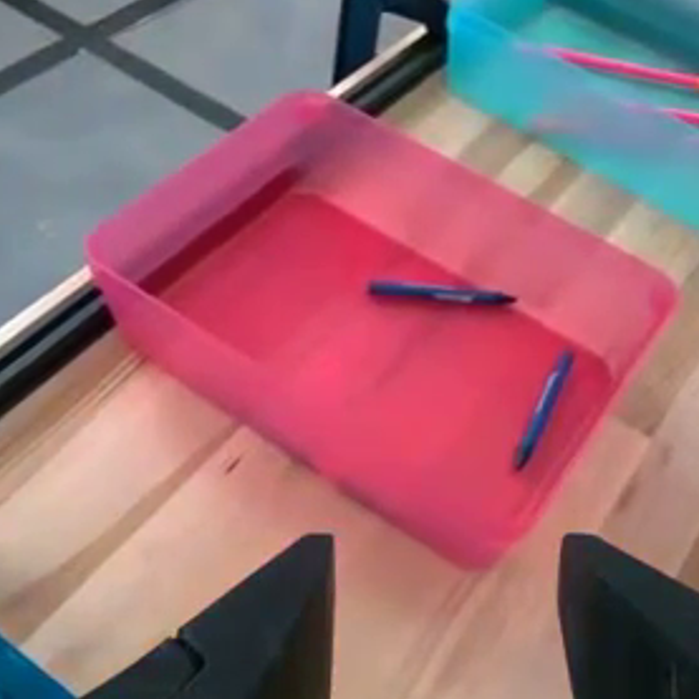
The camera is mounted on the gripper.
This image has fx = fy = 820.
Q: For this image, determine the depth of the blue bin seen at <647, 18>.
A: roughly 68.1 centimetres
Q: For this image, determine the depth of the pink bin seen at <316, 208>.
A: roughly 52.7 centimetres
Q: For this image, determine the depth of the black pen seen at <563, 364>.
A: roughly 47.2 centimetres
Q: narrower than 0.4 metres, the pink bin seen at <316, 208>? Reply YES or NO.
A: YES
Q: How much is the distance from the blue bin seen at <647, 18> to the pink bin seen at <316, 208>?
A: roughly 36.7 centimetres
